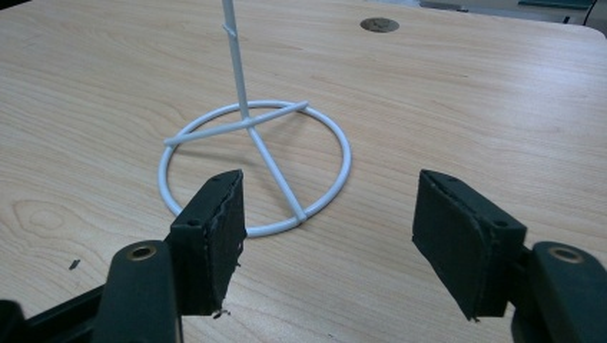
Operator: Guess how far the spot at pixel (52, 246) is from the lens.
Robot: 18.0 centimetres, roughly.
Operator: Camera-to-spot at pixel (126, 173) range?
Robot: Around 22.0 centimetres.
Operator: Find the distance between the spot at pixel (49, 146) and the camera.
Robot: 24.4 centimetres from the camera.
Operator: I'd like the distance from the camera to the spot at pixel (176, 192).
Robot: The depth is 20.6 centimetres.
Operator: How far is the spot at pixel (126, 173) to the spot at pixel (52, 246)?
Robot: I get 6.2 centimetres.
